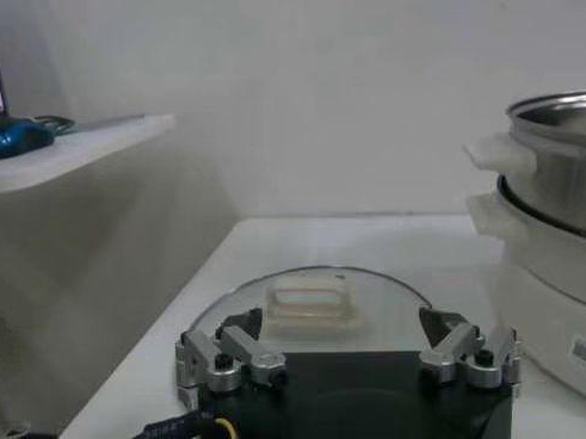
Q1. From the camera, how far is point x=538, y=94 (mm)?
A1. Roughly 579 millimeters.

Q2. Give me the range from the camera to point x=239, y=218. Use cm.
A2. Roughly 77 centimeters.

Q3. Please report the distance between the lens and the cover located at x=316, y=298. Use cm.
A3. Roughly 40 centimeters.

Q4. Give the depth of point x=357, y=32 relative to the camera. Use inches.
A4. Roughly 24 inches.

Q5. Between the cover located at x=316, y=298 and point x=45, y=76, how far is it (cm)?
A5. Roughly 68 centimeters.

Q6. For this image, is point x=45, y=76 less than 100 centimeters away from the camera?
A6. Yes.

